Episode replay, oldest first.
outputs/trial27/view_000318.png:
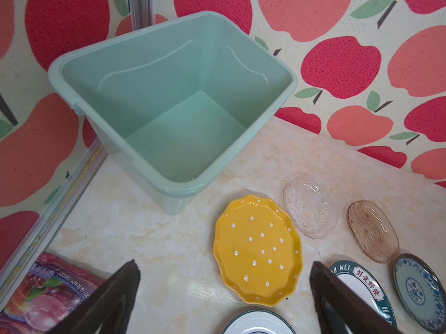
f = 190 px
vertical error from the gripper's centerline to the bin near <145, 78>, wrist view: up 6.3 cm
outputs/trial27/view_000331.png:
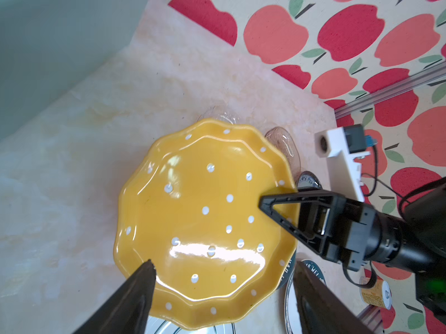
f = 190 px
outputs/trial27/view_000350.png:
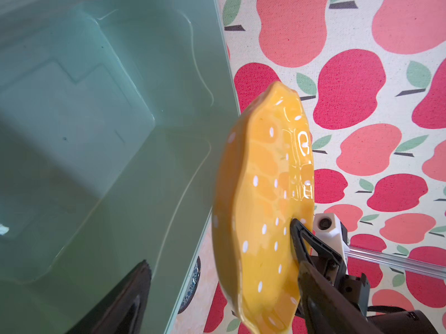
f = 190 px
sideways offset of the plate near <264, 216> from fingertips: right 3.6 cm
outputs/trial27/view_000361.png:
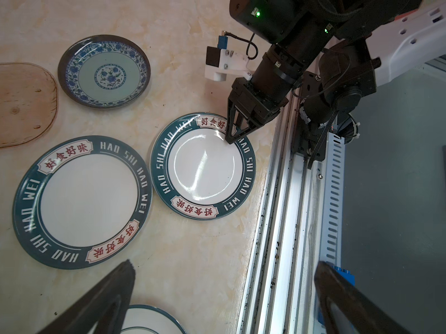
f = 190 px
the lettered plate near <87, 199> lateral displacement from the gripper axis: left 20.5 cm
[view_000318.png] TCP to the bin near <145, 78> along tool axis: 34.7 cm
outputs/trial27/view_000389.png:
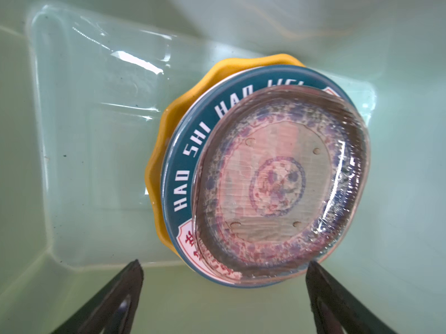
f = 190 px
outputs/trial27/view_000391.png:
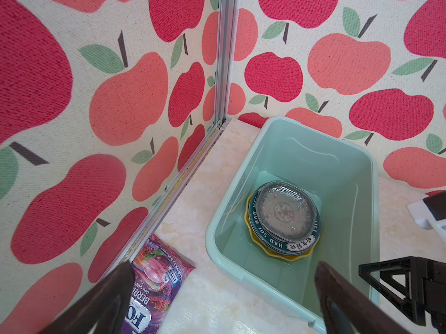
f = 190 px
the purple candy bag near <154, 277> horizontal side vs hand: left
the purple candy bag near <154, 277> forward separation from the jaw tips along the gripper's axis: 19.0 cm
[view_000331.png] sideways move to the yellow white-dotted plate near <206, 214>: left 1.6 cm
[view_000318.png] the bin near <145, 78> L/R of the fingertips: left
